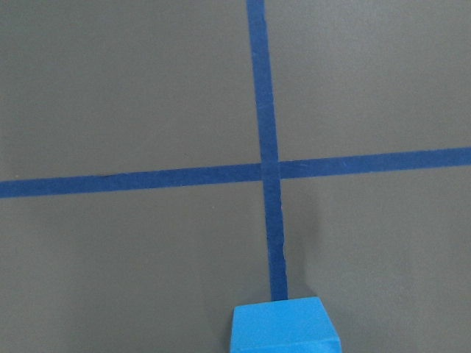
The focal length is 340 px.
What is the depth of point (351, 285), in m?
0.192
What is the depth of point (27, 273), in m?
0.200
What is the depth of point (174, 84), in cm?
18.9
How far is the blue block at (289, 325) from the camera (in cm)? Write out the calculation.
True size ≈ 4.9 cm
Edge pixels: (232, 325), (332, 325)
Apparent size = 332 - 232 = 100 px
Distance from the camera = focal length · true size / apparent size = 340 · 4.9 / 100 = 16.7 cm
